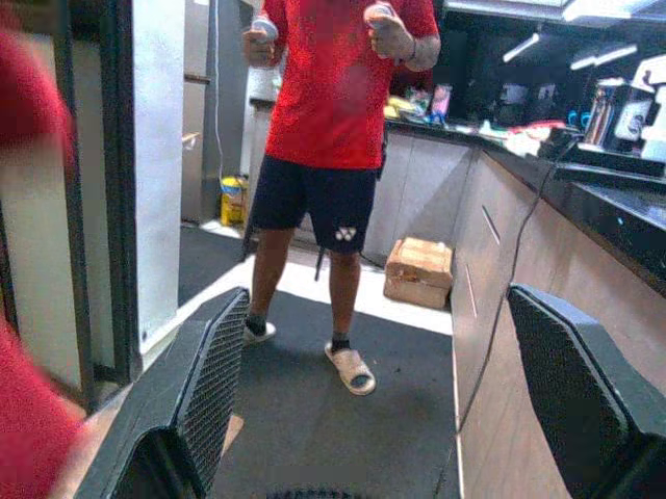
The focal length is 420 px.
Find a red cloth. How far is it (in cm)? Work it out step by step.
Pixel: (327, 124)
Endpoints: (283, 84), (388, 84)
Span in pixels = 388 - 283 = 105 px
Physical span ≈ 28.9 cm
Distance = focal length × physical span / span in pixels = 420 × 28.9 / 105 = 115.6 cm
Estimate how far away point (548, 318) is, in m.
0.090
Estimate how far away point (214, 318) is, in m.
0.090
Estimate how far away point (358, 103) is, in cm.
112.0
